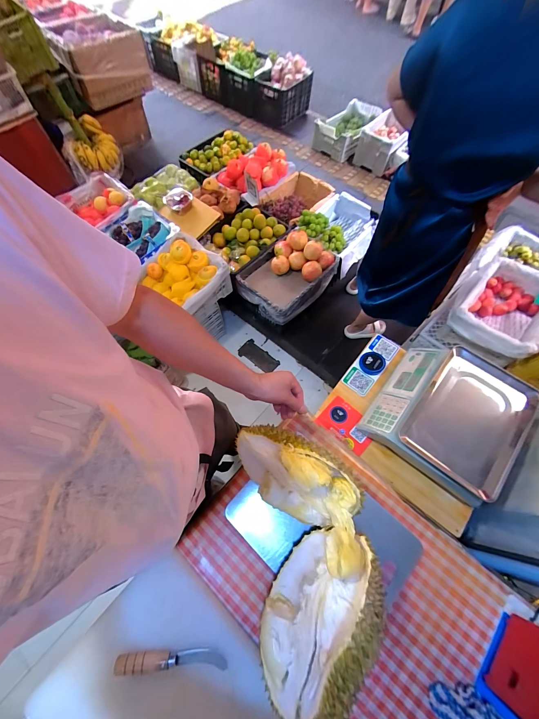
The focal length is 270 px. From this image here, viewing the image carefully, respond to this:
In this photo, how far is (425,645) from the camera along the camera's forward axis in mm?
470

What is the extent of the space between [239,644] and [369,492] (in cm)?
35.9

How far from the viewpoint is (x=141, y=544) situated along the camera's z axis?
1.078ft

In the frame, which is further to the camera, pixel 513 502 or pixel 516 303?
pixel 516 303

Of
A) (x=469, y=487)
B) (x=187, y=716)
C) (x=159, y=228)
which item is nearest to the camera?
(x=187, y=716)

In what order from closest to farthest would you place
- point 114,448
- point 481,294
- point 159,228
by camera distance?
point 114,448 → point 481,294 → point 159,228

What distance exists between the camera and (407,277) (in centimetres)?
105.6

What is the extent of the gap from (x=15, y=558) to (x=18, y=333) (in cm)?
16.2

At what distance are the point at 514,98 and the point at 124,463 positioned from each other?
974mm

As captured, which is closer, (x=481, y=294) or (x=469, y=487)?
(x=469, y=487)

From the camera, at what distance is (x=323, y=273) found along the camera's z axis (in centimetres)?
148.5

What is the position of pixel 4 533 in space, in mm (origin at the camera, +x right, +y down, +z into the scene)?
(-186, 122, 177)

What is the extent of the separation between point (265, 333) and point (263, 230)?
0.609 m

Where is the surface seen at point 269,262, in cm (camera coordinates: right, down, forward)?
(-0.5, -55.2, 153.4)

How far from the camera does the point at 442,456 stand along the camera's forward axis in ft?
2.313

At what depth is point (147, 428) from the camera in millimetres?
289

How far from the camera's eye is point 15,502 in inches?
7.29

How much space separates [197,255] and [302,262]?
21.99 inches

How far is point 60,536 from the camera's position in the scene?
21.9cm

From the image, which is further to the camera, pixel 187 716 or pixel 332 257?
pixel 332 257

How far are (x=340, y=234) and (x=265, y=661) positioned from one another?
1699 mm

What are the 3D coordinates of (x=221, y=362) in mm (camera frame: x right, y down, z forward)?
(-85, 7, 460)

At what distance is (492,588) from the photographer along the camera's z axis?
507 millimetres
